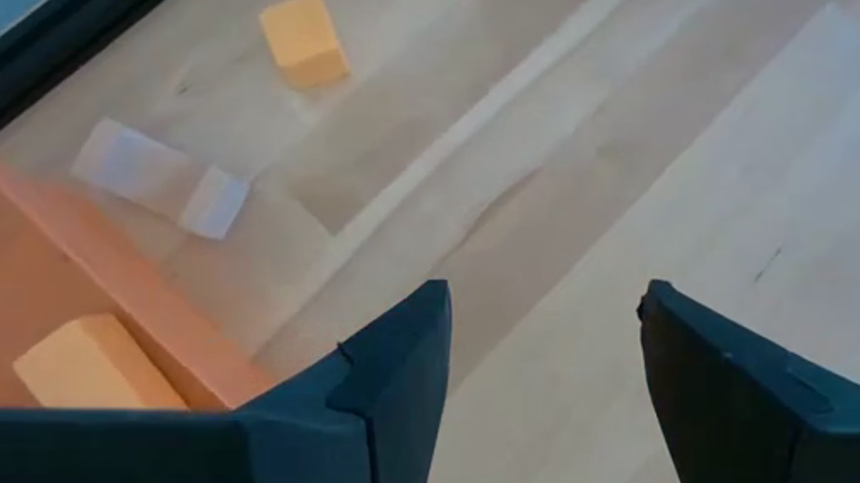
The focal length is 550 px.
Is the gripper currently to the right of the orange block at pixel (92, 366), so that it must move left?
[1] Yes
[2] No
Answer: [1]
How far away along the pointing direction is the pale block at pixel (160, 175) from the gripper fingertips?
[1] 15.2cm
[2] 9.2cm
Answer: [1]
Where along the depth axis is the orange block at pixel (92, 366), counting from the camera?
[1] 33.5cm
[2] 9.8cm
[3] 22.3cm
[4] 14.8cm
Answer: [3]
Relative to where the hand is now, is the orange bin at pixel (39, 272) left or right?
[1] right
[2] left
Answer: [2]
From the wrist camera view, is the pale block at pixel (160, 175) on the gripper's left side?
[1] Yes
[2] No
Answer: [1]
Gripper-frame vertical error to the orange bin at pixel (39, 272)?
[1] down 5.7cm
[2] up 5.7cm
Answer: [1]
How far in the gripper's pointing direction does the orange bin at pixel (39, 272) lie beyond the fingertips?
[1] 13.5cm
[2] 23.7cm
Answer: [1]
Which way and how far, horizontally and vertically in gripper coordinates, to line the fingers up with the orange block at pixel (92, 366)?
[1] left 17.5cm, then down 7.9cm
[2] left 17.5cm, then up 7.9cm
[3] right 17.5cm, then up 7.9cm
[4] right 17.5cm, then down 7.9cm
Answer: [1]
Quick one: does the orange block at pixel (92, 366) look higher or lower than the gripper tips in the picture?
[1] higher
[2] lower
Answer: [2]
